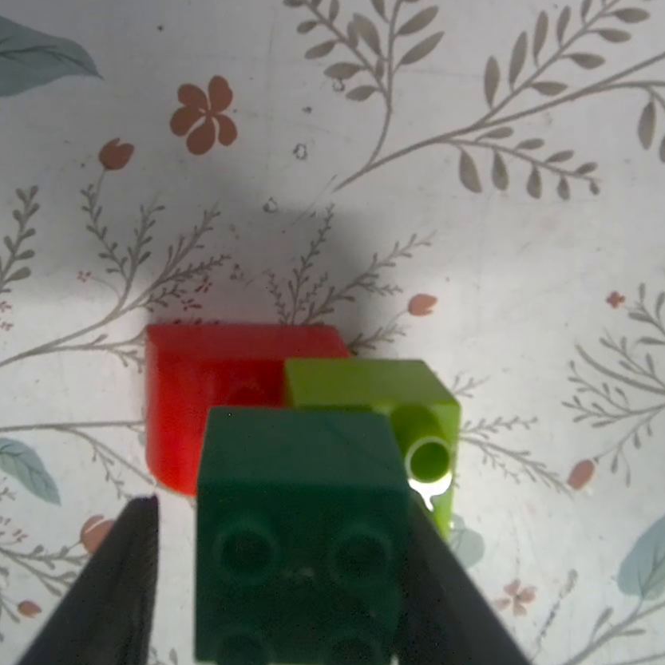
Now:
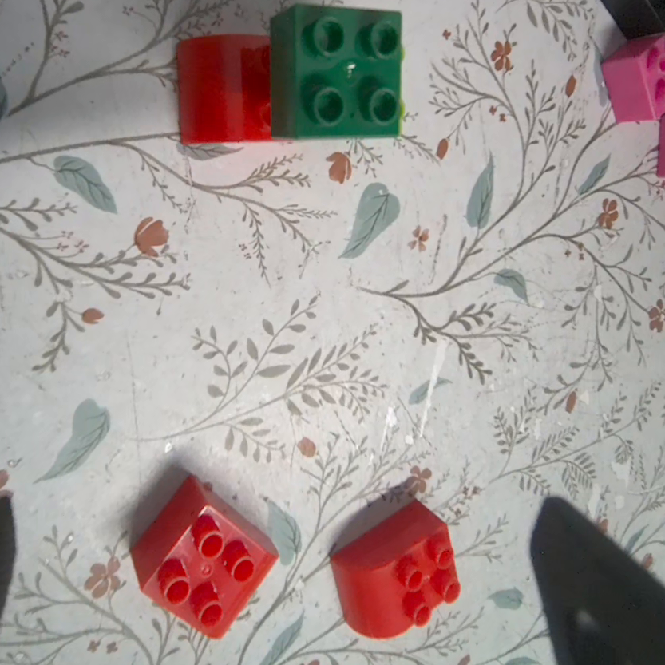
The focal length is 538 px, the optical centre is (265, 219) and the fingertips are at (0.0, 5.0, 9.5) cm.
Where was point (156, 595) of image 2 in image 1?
out of view
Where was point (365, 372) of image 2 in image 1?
out of view
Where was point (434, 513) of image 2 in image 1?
out of view
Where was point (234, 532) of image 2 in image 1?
out of view
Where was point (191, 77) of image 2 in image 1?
[156, 385]
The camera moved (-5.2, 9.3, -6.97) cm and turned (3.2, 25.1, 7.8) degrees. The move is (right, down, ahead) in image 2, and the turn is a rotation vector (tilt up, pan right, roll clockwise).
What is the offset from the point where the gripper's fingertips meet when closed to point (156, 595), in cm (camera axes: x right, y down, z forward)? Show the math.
In image 1: out of view, so can't triangulate
Depth ≈ 17.3 cm
Right of the camera ≈ -3.5 cm
Down from the camera ≈ 11.3 cm
From the fingertips = (right, down, depth) - fingertips = (-3.5, 11.3, 17.3) - (0.0, 5.0, 9.5) = (-3.5, 6.3, 7.8) cm
Between the fingers? no
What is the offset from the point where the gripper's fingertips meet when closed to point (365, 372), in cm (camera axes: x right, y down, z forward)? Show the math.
In image 1: out of view, so can't triangulate
Depth ≈ 22.4 cm
Right of the camera ≈ 4.2 cm
Down from the camera ≈ 5.9 cm
From the fingertips = (right, down, depth) - fingertips = (4.2, 5.9, 22.4) - (0.0, 5.0, 9.5) = (4.2, 0.9, 12.9) cm
Between the fingers? no
